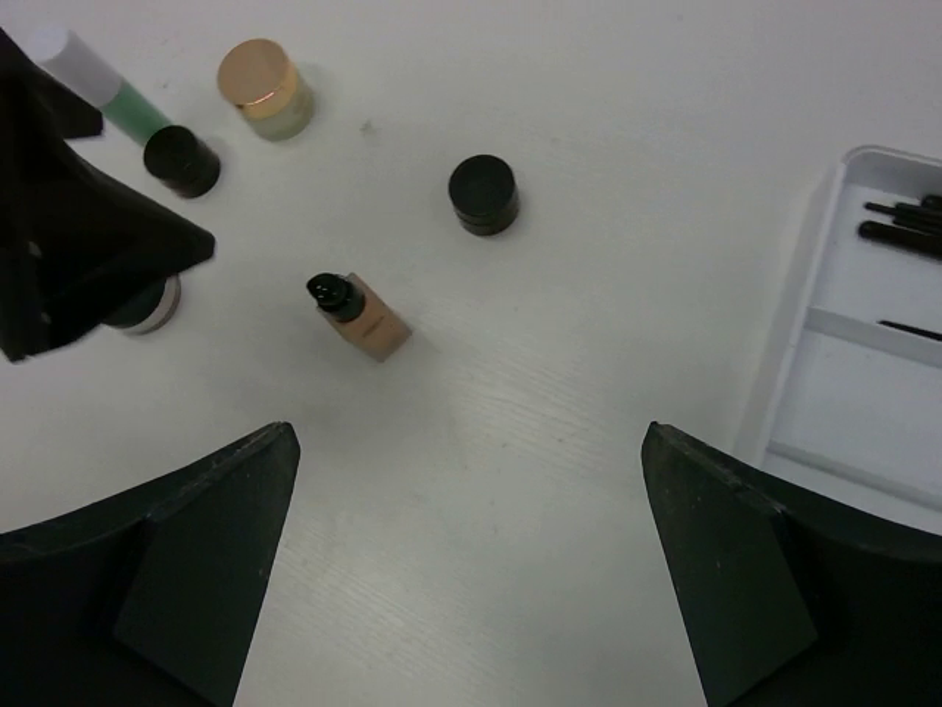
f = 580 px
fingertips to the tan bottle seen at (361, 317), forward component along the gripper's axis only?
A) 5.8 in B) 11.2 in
A
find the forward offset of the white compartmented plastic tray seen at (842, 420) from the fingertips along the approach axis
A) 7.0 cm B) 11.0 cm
B
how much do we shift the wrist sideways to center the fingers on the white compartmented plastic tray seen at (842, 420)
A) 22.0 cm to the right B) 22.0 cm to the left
A
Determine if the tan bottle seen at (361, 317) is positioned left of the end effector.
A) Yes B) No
A
